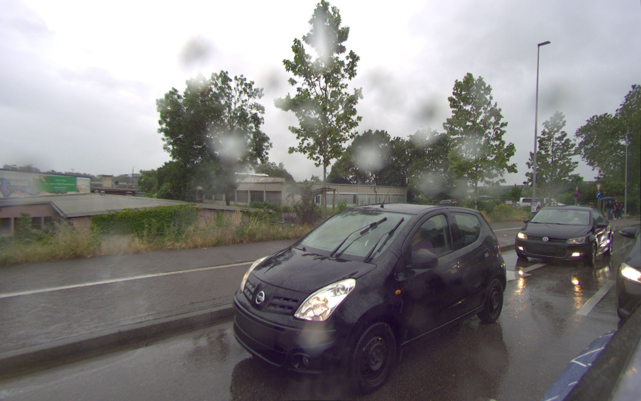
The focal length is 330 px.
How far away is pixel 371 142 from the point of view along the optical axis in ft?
260

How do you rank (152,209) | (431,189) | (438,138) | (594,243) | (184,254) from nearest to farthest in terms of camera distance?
(184,254), (594,243), (152,209), (438,138), (431,189)

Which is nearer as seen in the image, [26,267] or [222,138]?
[26,267]

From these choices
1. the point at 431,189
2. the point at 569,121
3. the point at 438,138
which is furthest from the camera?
the point at 431,189

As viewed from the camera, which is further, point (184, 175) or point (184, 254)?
point (184, 175)

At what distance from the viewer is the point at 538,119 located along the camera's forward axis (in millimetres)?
23766

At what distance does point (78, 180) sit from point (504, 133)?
172 ft

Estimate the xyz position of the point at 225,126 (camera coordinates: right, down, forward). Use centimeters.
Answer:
(-964, -717, 3517)

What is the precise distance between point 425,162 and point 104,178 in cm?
5779

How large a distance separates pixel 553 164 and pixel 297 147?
1062 inches

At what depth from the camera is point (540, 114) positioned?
23.5m

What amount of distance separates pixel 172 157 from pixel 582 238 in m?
32.9

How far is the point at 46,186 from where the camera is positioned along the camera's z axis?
1753 inches

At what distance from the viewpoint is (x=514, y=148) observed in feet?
64.4

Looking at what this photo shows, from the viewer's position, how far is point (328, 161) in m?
13.3

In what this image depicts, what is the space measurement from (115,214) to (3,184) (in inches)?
1512

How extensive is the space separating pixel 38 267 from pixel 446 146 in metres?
66.0

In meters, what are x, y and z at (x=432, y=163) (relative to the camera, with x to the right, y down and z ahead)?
(21.75, -5.97, 62.12)

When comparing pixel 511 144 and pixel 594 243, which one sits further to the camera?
pixel 511 144

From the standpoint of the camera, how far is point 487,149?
62.9 ft

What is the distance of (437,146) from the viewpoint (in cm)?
6243

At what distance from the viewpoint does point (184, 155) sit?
33.2m

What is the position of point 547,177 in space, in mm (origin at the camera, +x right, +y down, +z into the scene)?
(19156, -1527, 27412)
